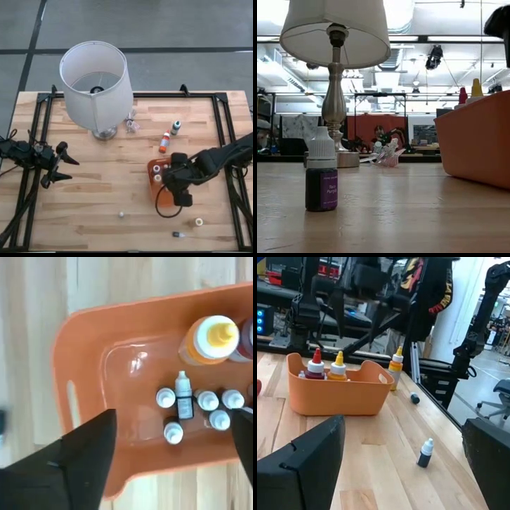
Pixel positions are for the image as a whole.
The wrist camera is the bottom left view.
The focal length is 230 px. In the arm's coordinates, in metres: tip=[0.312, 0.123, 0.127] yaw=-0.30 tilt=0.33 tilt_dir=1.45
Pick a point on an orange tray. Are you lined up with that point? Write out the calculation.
Orange tray: at (85, 348)
Where the gripper would land: (176, 398)
Gap right in the picture ≈ -0.082 m
Gap up in the picture ≈ 0.046 m
Picture right, in the arm's axes = (cos(yaw), sin(yaw)) = (cos(-0.30), sin(-0.30)) = (0.955, -0.296)
Picture up, in the arm's axes = (-sin(yaw), cos(yaw)) = (0.296, 0.955)
Move = gap right × picture right + gap up × picture up = -0.082 × (0.955, -0.296) + 0.046 × (0.296, 0.955) = (-0.065, 0.068) m
Goal = tip + move = (0.312, 0.123) + (-0.065, 0.068) = (0.247, 0.191) m
Distance to move = √((-0.065)² + 0.068²) = 0.094 m
Lined up (within 0.02 m)? 0.094 ≥ 0.02, so no
